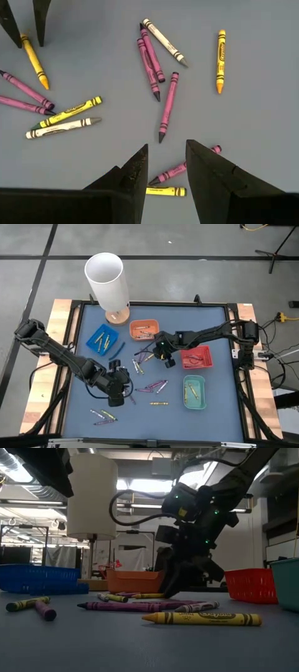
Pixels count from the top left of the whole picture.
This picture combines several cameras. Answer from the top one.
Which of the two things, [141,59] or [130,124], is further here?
[141,59]

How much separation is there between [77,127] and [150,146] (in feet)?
0.30

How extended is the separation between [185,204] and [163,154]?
5.9 centimetres

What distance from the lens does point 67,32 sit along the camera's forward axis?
27.8 centimetres

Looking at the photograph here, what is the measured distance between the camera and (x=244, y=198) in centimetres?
5.3

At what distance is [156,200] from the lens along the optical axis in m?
0.22

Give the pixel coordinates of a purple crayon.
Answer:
[182, 168]

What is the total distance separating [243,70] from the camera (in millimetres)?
270

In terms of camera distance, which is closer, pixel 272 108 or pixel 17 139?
pixel 17 139

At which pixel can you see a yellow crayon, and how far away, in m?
(167, 191), 0.219 m

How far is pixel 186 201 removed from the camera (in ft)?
0.74

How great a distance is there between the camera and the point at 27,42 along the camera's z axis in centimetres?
26.7

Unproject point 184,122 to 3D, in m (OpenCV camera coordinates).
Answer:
(0.043, 0.013, 0.249)

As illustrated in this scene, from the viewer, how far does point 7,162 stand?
229 mm

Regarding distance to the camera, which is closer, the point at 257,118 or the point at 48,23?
the point at 257,118

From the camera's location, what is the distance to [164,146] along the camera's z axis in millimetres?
240

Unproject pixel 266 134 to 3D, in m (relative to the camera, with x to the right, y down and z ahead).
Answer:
(0.142, 0.027, 0.248)

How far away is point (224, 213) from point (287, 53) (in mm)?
294

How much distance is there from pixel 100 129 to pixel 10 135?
11.0 cm
